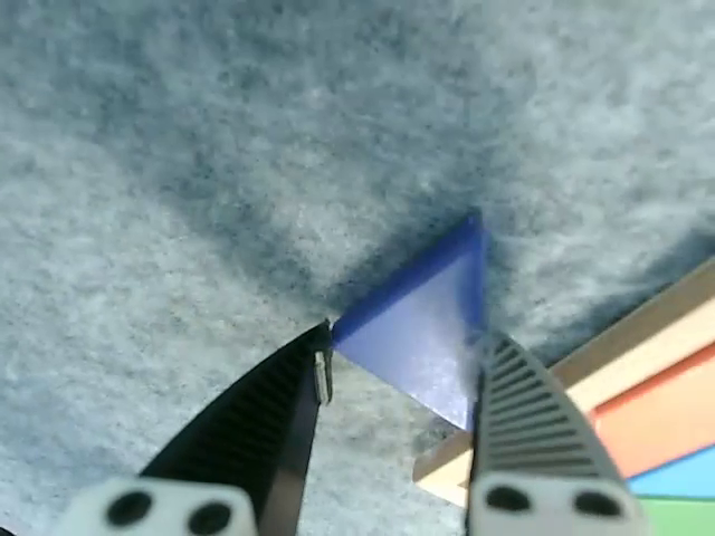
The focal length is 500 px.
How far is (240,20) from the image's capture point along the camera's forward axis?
3.15 inches

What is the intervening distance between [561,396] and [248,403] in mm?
59

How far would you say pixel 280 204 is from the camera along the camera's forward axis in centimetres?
10.3

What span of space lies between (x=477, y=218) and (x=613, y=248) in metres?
0.026

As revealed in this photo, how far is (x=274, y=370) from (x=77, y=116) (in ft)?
0.207

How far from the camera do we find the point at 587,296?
0.342ft

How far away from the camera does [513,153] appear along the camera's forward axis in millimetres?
87

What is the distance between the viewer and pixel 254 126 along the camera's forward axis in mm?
92

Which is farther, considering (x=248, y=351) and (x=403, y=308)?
(x=248, y=351)

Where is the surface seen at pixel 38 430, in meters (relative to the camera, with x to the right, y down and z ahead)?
(-0.122, 0.062, 0.193)

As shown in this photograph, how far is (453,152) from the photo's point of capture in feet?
0.290

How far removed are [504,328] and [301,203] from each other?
0.053 metres

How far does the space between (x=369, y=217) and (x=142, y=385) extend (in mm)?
102

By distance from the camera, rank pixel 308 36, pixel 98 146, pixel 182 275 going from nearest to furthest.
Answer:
pixel 308 36, pixel 98 146, pixel 182 275

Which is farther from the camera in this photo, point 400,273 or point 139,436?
point 139,436

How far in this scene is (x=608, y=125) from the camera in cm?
8.1

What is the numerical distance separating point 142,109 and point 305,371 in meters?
0.061

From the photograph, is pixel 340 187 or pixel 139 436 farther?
pixel 139 436

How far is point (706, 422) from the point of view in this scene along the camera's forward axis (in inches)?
4.34

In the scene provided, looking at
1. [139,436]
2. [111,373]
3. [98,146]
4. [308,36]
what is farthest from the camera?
[139,436]

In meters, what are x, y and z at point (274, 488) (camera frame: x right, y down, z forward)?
(-0.014, 0.037, 0.084)

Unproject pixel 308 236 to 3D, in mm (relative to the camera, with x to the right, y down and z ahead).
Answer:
(-10, -7, 107)

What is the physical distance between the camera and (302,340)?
4.54 inches
